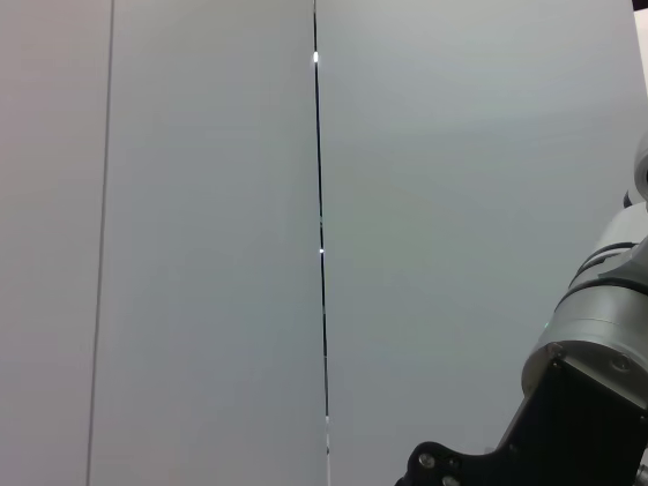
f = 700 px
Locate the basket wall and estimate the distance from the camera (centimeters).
I can't tell, because I don't see any basket wall.
Camera-wise, point (x=321, y=163) or point (x=177, y=79), which is closer?
Point (x=177, y=79) is closest.
Give me the depth of point (x=454, y=428). Answer in centimeters.
Roughly 80.2 centimeters.
Judging from the image, how far is point (x=97, y=82) from the grey panelled wall at (x=179, y=241), in centimeters?
It's about 15.2 centimeters.
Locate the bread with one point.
I can't tell, because I don't see any bread.
